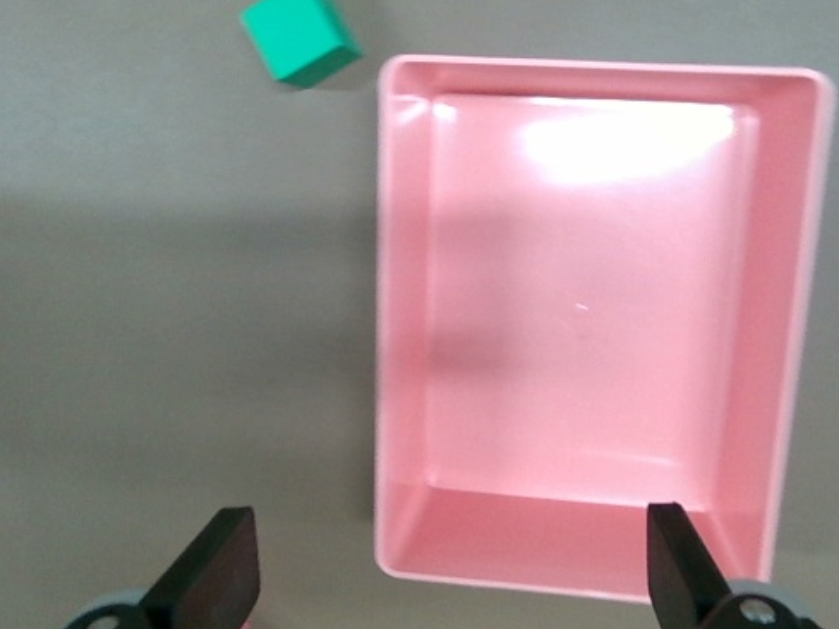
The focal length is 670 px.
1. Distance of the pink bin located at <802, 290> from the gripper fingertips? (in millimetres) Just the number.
279
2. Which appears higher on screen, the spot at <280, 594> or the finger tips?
the finger tips
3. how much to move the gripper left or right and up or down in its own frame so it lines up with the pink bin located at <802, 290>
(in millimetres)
right by 184, then up by 26
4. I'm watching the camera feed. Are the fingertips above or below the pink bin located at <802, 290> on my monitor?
below
